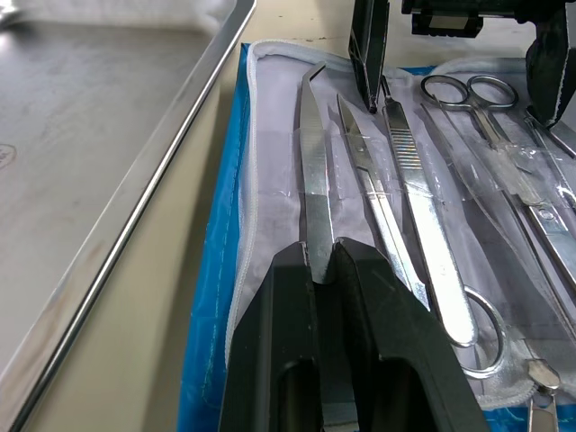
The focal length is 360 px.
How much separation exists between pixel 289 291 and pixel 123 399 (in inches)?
2.36

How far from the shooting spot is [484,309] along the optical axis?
9.7 centimetres

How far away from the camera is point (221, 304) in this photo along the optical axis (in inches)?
3.63

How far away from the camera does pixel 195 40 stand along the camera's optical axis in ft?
0.689

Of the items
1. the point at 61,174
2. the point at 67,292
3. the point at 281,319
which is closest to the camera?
the point at 281,319

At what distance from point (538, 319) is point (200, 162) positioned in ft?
0.413

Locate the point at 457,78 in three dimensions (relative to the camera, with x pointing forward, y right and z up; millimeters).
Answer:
(170, 83, 67)

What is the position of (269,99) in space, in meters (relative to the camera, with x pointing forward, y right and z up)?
(0.153, -0.008, 0.051)

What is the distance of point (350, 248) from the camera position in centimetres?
8.7

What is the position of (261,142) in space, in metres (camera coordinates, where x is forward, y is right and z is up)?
(0.136, -0.010, 0.029)

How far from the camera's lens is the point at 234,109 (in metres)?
0.141

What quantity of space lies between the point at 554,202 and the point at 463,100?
63 millimetres

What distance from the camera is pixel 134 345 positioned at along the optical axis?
0.334 ft

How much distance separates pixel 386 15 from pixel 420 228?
0.100 metres

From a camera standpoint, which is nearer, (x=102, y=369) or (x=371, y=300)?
(x=371, y=300)

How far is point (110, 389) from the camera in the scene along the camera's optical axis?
0.311ft

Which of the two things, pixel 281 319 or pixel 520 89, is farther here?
pixel 520 89

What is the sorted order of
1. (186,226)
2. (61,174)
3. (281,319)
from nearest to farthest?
(281,319) < (186,226) < (61,174)

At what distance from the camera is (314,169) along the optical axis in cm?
12.6

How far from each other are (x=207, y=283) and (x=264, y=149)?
0.059 meters

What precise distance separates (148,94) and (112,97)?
19 millimetres

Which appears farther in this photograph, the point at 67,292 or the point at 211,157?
the point at 211,157

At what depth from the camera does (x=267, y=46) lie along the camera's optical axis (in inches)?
6.72
